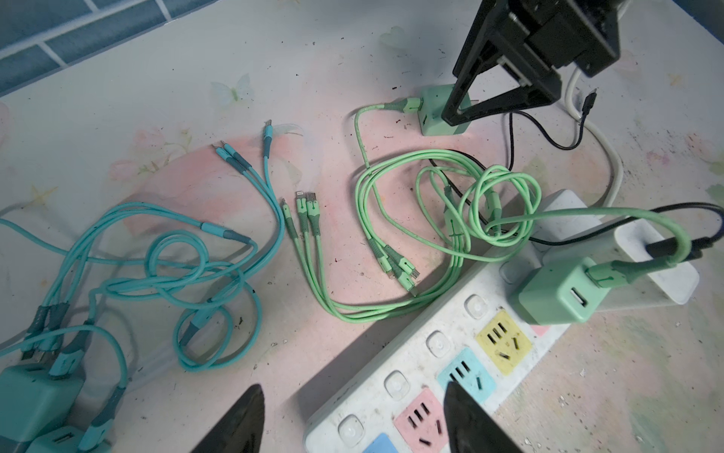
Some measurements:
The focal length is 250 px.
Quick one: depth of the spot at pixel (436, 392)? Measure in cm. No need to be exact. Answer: 18 centimetres.
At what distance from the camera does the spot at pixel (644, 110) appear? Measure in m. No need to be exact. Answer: 0.30 metres.
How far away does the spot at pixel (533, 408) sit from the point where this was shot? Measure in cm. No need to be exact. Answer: 21 centimetres.
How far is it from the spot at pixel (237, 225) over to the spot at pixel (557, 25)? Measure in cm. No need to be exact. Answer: 25 centimetres.
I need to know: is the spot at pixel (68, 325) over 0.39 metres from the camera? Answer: No.
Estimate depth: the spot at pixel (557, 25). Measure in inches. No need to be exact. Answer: 5 inches.
